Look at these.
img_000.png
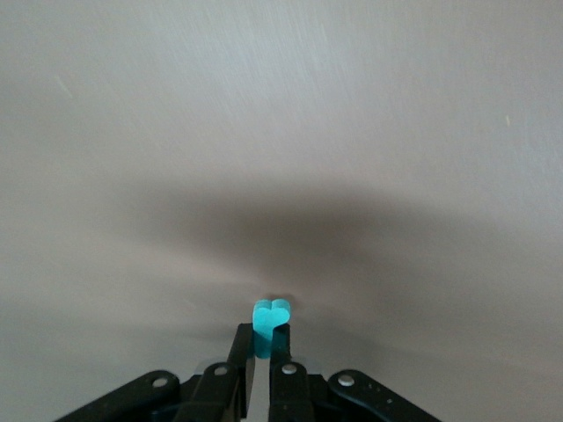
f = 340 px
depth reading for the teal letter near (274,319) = 15.0 cm
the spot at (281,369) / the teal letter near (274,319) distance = 3.4 cm
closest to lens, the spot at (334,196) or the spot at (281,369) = the spot at (281,369)
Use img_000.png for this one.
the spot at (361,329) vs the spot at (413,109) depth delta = 2.4 cm
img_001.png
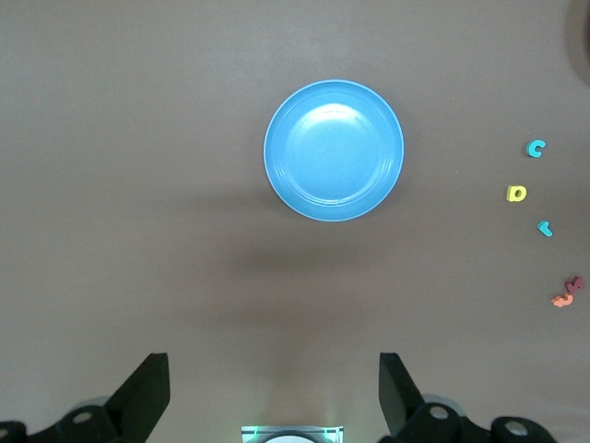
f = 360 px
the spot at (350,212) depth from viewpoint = 53.3 cm
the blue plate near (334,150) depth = 52.0 cm
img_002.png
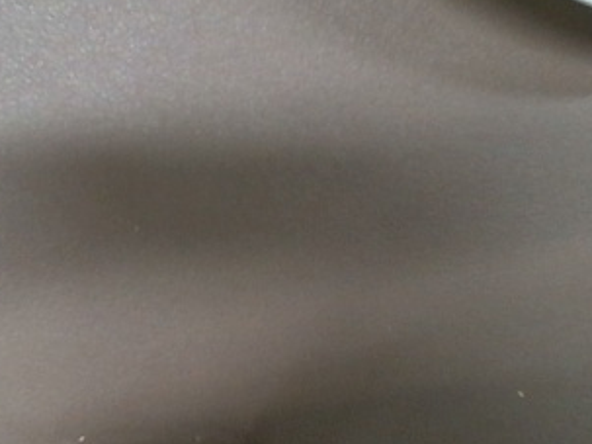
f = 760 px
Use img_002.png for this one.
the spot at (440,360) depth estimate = 16.2 cm
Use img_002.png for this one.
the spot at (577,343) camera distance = 16.7 cm
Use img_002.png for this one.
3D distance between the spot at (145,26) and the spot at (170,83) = 1.2 cm
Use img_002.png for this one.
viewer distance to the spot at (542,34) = 15.5 cm
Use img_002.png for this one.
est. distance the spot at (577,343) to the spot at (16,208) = 11.8 cm
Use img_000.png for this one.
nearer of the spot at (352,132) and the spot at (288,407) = the spot at (288,407)
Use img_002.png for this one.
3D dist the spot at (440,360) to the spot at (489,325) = 1.2 cm
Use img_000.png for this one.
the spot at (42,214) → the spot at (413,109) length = 18.3 cm
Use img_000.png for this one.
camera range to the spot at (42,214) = 16.5 cm
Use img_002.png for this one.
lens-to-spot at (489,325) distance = 16.2 cm
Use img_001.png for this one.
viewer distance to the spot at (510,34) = 48.2 cm
